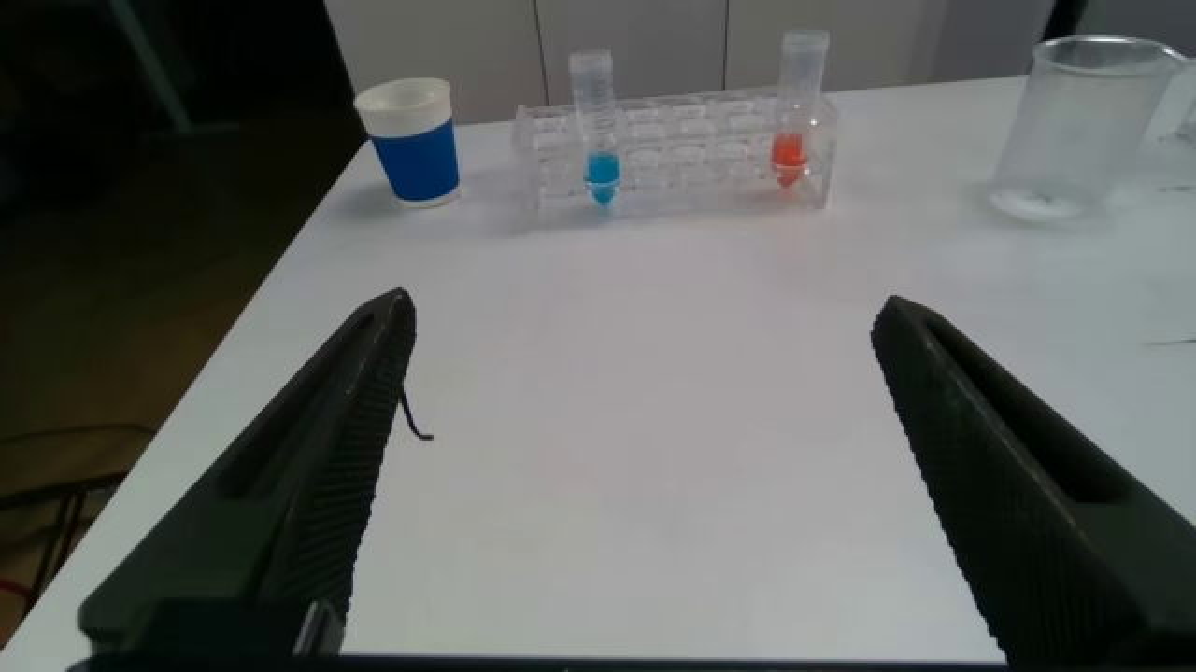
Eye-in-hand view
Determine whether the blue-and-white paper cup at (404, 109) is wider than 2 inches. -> Yes
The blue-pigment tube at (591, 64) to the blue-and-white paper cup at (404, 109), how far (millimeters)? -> 149
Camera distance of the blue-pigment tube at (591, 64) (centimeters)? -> 43.7
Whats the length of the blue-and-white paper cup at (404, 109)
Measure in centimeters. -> 10.5
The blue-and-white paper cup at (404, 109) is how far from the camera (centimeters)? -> 46.6
